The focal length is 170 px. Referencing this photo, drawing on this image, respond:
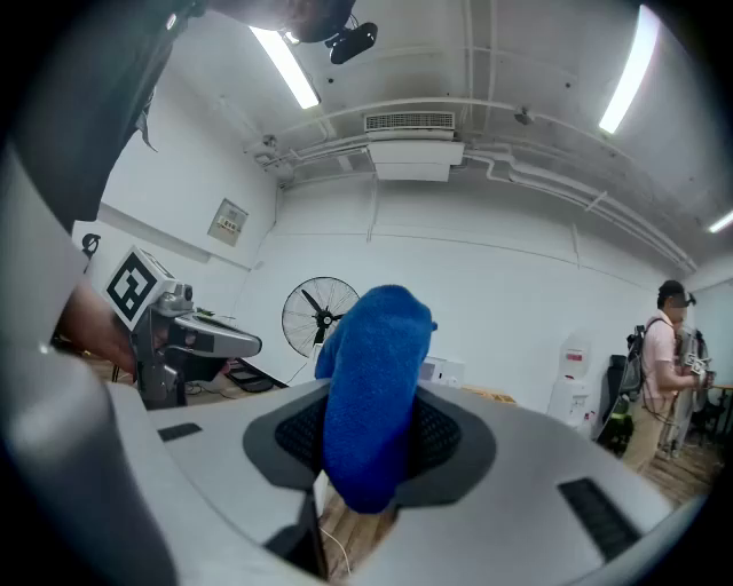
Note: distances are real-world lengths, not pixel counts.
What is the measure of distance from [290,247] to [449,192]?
2.25m

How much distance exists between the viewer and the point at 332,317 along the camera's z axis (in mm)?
1609

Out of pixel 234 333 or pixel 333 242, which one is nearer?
pixel 234 333

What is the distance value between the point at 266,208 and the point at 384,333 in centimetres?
316.6

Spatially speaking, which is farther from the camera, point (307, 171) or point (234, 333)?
point (307, 171)

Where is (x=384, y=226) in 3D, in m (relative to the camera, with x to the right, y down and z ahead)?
(0.169, -0.790, 1.996)

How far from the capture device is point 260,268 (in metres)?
2.40

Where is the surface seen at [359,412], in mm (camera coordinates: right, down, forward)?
(-5, 59, 75)

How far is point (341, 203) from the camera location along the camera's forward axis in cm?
226.1

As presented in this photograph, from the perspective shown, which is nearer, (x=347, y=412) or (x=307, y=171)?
(x=347, y=412)

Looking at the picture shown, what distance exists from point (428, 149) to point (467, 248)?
1.10 meters

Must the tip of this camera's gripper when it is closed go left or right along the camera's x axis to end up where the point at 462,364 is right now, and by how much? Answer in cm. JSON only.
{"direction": "right", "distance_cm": 38.6}

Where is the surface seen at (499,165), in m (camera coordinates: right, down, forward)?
(1.400, -1.370, 1.362)

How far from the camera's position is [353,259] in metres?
2.00

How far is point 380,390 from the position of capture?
0.254 feet

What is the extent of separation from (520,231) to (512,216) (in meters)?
0.20

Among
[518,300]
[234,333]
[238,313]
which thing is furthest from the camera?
[238,313]

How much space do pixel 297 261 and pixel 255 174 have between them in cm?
155.6

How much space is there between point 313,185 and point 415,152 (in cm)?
177.4

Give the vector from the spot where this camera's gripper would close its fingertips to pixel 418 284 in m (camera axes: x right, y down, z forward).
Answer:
(0.498, -0.130, 1.616)

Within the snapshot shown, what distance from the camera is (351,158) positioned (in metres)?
2.11

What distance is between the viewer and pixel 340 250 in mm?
2079

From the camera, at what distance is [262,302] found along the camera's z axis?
7.316ft

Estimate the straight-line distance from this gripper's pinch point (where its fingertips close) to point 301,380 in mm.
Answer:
2143

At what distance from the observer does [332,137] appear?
1697mm

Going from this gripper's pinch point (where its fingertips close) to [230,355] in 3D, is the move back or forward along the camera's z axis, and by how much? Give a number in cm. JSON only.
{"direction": "forward", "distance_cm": 5.1}

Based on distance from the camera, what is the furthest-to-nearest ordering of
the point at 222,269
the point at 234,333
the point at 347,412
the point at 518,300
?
the point at 222,269, the point at 518,300, the point at 234,333, the point at 347,412
